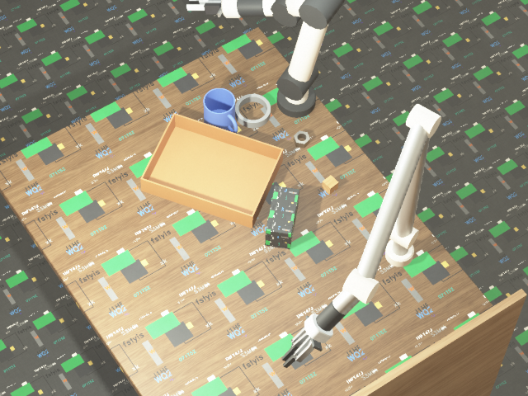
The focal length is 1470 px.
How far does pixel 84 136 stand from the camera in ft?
12.776

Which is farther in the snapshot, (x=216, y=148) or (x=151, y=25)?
(x=151, y=25)

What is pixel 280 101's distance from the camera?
3924mm

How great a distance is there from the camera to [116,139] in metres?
3.891

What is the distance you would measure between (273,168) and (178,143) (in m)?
0.278

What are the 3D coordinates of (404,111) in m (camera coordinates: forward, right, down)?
(4.786, 0.458, -0.281)

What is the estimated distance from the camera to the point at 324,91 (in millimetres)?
4823

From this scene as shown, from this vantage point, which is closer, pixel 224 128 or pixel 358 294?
pixel 358 294

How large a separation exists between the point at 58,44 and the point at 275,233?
5.076 feet

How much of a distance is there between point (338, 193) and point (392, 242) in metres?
0.212

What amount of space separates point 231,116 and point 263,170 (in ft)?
0.536

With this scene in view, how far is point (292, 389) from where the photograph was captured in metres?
3.523

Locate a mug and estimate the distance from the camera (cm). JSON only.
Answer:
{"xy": [220, 110], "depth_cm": 394.3}

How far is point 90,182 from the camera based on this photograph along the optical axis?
12.528 ft

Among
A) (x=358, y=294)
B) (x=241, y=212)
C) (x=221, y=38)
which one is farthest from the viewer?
(x=221, y=38)

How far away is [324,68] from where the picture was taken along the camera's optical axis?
15.981 feet

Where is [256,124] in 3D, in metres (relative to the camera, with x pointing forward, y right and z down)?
(3.906, -0.019, -0.196)

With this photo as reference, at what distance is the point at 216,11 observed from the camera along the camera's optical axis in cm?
384.6
